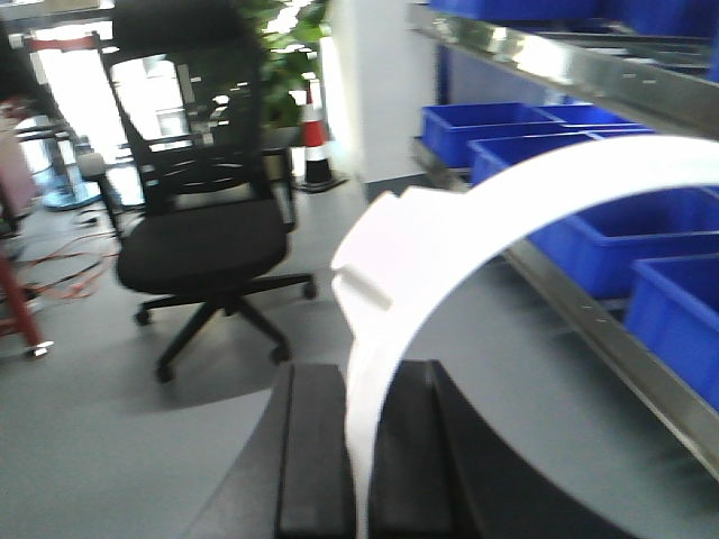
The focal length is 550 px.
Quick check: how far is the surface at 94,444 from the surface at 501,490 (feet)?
Measured in 3D, the distance from the surface at 94,444 to the surface at 501,490 is 5.6 ft.
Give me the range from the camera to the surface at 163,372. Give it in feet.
From the viewpoint of this photo, the surface at 163,372 is 5.6 ft away.
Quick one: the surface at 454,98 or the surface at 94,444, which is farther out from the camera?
Seen from the camera, of the surface at 94,444 and the surface at 454,98 the further one is the surface at 454,98.
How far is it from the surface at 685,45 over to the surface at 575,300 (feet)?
Measured in 3D, the distance from the surface at 685,45 to the surface at 575,300 is 2.0 ft.
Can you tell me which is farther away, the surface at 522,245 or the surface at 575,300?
Checking the surface at 522,245 against the surface at 575,300, the farther from the camera turns out to be the surface at 522,245.
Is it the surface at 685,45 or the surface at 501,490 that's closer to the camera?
Of the surface at 685,45 and the surface at 501,490, the camera is closer to the surface at 501,490.
